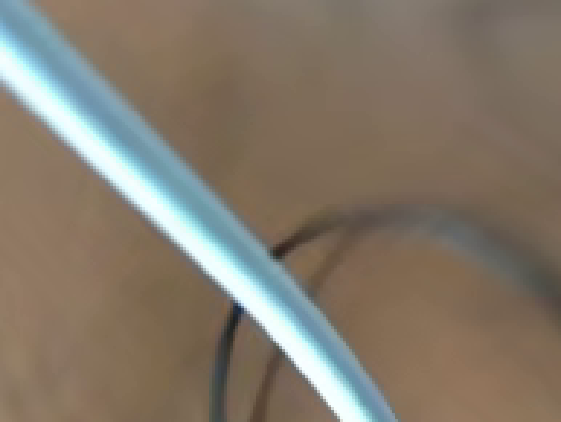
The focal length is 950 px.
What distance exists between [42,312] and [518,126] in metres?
0.216

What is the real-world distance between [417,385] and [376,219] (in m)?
0.074

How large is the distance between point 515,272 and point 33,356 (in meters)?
0.206

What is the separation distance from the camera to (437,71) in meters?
0.390

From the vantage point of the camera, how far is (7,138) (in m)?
0.501

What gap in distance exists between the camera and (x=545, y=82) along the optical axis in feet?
1.178

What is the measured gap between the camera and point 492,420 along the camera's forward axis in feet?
0.967

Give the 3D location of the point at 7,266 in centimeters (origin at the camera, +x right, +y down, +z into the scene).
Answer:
(-12.0, 2.5, 44.7)

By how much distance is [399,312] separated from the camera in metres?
0.334

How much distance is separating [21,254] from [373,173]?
0.561 ft

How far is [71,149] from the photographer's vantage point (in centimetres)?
47.2

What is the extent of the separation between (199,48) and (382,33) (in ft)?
0.324

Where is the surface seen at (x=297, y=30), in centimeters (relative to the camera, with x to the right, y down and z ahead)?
(1.0, -8.3, 44.5)

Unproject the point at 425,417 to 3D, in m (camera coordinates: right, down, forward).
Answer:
(0.049, 0.068, 0.307)

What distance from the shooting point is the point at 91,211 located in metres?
0.441

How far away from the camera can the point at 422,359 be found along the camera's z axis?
319 mm

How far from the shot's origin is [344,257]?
0.360 meters

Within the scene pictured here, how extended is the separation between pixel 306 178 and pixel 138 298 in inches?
3.32
